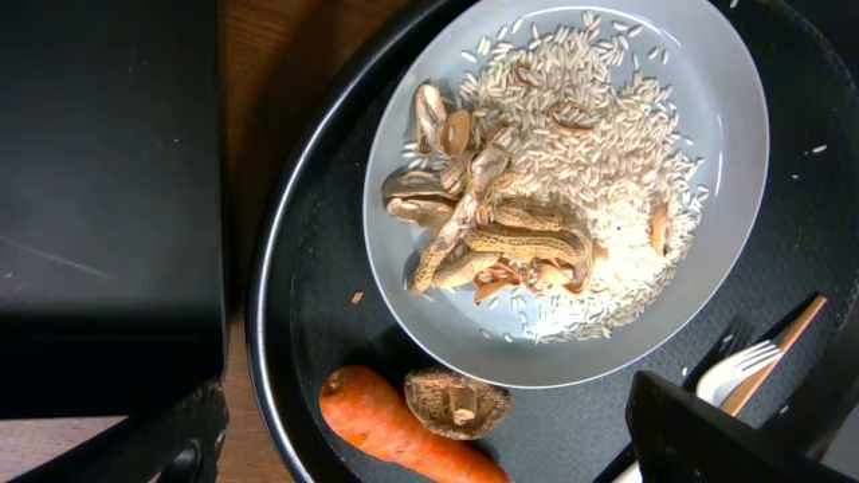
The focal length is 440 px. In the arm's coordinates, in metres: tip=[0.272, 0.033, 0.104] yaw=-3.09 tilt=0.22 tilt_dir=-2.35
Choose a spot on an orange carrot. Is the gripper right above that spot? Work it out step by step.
Orange carrot: pixel (404, 436)
Going straight down, the gripper lands at: (391, 249)
Offset right in the image ≈ 0.004 m
Offset up in the image ≈ -0.094 m
Image right, in the arm's axes = (cos(yaw), sin(yaw)) = (cos(-3.09), sin(-3.09)) = (-0.999, -0.052)
Image up, in the arm's axes = (-sin(yaw), cos(yaw)) = (0.052, -0.999)
Move = offset right × image right + offset up × image up = 0.004 × (-0.999, -0.052) + (-0.094) × (0.052, -0.999) = (-0.009, 0.094) m
New position = tip + move = (0.272, 0.033) + (-0.009, 0.094) = (0.263, 0.127) m
Distance to move = √((-0.009)² + 0.094²) = 0.094 m
Lined up (within 0.02 m)? 0.094 ≥ 0.02, so no
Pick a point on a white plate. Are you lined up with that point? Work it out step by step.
White plate: pixel (732, 134)
Going straight down, the gripper lands at: (391, 249)
Offset right in the image ≈ 0.162 m
Offset up in the image ≈ 0.050 m
Image right, in the arm's axes = (cos(yaw), sin(yaw)) = (cos(-3.09), sin(-3.09)) = (-0.999, -0.052)
Image up, in the arm's axes = (-sin(yaw), cos(yaw)) = (0.052, -0.999)
Move = offset right × image right + offset up × image up = 0.162 × (-0.999, -0.052) + 0.050 × (0.052, -0.999) = (-0.159, -0.058) m
New position = tip + move = (0.272, 0.033) + (-0.159, -0.058) = (0.113, -0.025) m
Distance to move = √((-0.159)² + (-0.058)²) = 0.169 m
Lined up (within 0.02 m)? 0.169 ≥ 0.02, so no
